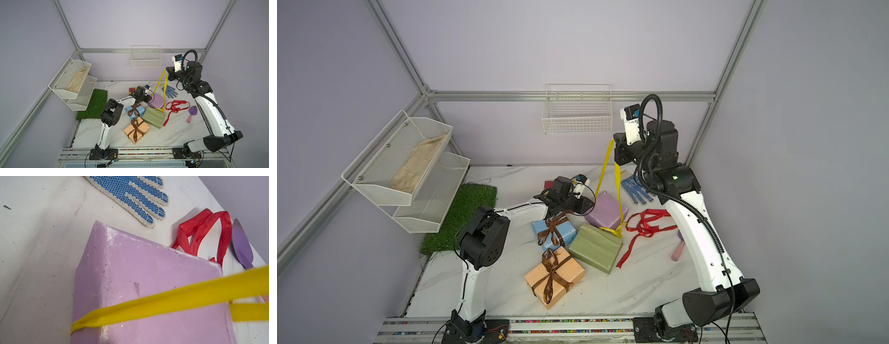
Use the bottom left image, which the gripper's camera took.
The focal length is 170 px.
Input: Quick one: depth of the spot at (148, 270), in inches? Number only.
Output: 5.1
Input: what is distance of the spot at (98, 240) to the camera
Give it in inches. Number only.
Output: 4.5
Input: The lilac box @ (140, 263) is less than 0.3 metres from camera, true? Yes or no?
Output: yes
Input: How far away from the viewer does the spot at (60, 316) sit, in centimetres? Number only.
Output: 15.3
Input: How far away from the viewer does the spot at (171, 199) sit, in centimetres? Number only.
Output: 35.3
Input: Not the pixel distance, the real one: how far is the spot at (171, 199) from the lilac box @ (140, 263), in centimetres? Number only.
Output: 26.2
